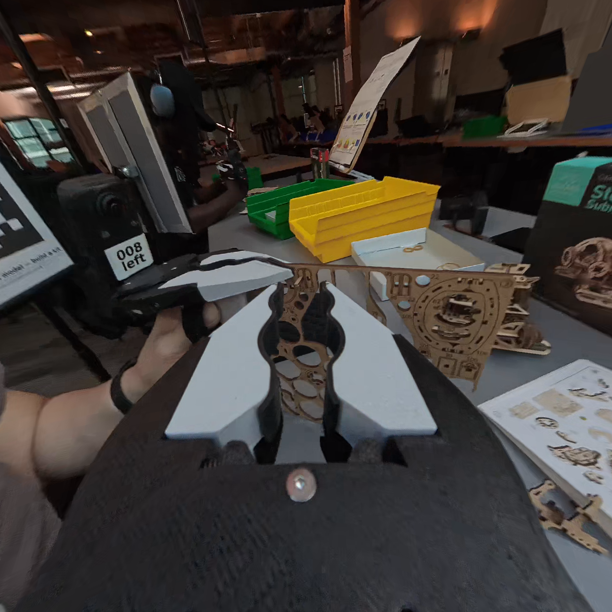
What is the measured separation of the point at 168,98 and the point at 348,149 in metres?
0.700

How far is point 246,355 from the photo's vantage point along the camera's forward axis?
86 millimetres

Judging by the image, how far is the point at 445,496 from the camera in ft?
0.159

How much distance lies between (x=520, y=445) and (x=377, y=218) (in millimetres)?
439

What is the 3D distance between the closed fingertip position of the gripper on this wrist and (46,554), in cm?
28.5

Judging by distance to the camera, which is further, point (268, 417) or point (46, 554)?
point (46, 554)

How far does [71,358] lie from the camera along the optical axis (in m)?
1.617

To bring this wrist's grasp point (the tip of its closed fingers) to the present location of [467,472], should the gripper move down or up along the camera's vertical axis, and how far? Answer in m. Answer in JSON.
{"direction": "down", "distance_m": 0.049}

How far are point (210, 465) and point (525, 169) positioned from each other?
2330mm

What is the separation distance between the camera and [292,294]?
7.04 inches

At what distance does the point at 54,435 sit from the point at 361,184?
75.4 centimetres

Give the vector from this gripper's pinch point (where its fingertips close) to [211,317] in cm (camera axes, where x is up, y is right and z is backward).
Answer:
(-2.2, -7.0, -4.2)

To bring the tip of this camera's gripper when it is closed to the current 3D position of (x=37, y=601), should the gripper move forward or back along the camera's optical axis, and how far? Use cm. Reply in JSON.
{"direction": "back", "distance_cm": 11.3}

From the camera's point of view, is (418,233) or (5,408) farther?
(418,233)

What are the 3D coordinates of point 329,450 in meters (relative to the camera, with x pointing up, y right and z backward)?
(-0.136, 0.022, -0.242)

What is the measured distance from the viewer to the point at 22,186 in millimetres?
536

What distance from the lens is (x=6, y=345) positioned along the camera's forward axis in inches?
73.49

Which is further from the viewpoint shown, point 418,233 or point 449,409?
point 418,233

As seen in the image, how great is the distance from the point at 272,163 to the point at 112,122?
152.1 cm

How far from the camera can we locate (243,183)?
1077 millimetres

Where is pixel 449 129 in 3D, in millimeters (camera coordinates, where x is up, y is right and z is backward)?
(1567, 1278, -2281)

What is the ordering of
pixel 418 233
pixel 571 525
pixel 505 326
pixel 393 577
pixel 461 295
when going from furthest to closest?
pixel 418 233 > pixel 505 326 > pixel 571 525 > pixel 461 295 > pixel 393 577

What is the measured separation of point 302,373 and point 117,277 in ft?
0.587

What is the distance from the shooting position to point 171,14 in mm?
3503

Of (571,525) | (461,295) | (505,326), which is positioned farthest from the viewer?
(505,326)

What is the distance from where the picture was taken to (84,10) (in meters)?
3.237

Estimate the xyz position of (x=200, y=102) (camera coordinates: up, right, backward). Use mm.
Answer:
(847, -441, -1071)
